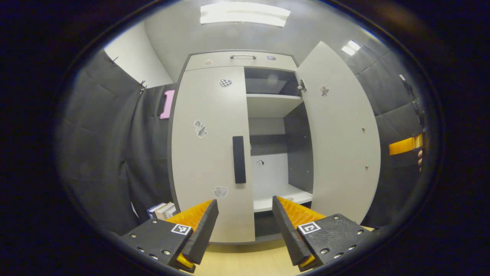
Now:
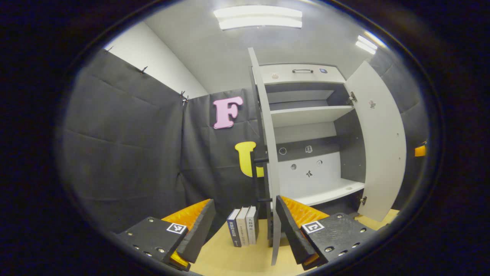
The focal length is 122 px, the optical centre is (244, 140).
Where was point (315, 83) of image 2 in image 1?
[256, 69]
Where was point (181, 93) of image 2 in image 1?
[141, 83]
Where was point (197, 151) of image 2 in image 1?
[141, 140]
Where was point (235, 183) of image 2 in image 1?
hidden
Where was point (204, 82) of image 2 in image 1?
[173, 74]
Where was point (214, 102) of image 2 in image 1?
[165, 93]
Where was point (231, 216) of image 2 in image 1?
[152, 209]
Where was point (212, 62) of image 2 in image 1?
[184, 54]
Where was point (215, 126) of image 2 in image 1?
[161, 116]
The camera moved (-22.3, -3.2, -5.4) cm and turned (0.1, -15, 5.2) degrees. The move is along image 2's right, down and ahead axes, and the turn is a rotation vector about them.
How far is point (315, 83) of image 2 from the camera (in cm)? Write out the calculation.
Match in image 1: (256, 69)
Lens distortion: too large to triangulate
Depth by eye ≈ 46.7 cm
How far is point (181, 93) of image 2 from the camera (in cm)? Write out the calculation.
Match in image 1: (141, 83)
Lens distortion: too large to triangulate
Depth by eye ≈ 115.9 cm
